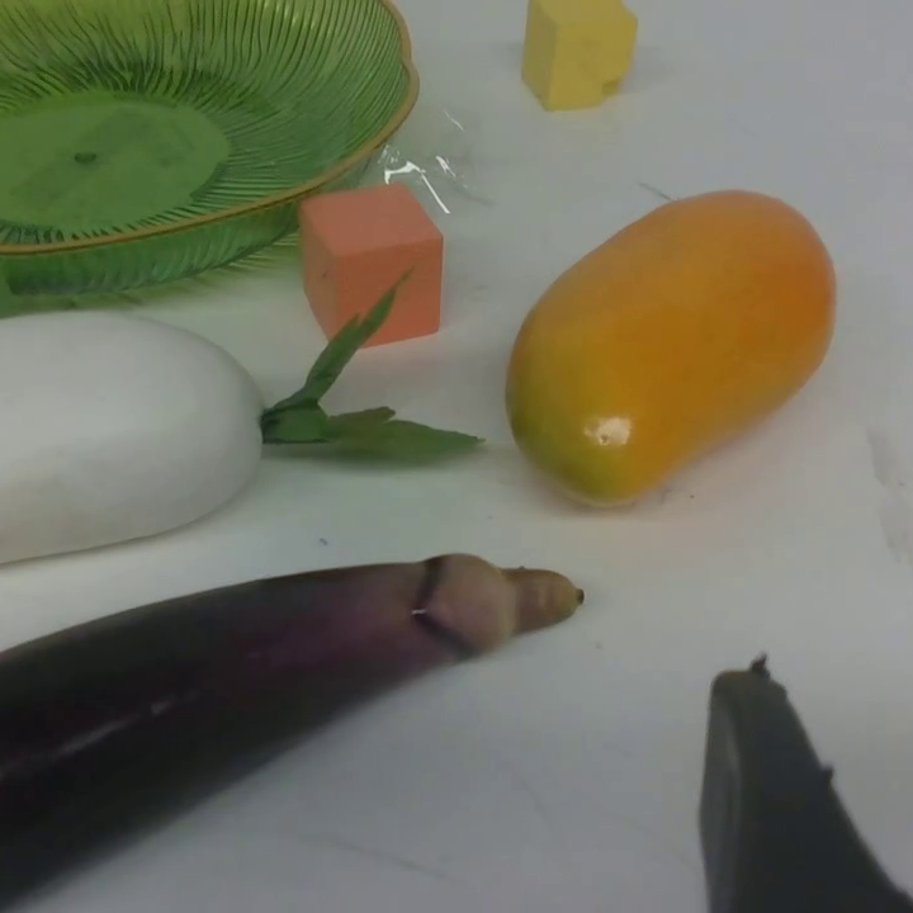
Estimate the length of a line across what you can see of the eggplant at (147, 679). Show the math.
True span ≈ 3.9 cm
Endpoints: (114, 615), (207, 795)
Span in pixels = √((207 - 114)² + (795 - 615)²) = 203 px
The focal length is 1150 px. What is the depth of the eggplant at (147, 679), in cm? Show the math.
Distance = focal length · true span / span in pixels = 1150 · 3.9 / 203 = 22.1 cm
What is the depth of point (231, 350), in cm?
35.3
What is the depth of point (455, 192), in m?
0.42
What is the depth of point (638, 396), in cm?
26.7
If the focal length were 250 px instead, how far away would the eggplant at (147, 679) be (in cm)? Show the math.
Distance = focal length · true span / span in pixels = 250 · 3.9 / 203 = 4.8 cm
